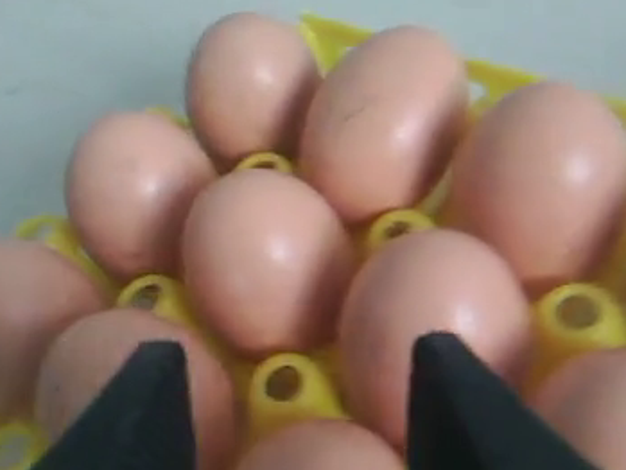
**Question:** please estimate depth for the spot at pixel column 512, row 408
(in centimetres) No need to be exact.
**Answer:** Around 10 cm.

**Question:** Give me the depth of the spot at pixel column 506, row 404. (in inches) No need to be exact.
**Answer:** Around 4 in.

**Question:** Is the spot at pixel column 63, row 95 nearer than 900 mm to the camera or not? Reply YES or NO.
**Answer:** YES.

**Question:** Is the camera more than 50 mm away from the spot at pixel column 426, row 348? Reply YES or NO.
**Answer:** YES.

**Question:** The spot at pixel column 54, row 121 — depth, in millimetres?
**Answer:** Around 368 mm.

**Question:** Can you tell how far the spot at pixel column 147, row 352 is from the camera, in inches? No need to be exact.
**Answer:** Around 4 in.

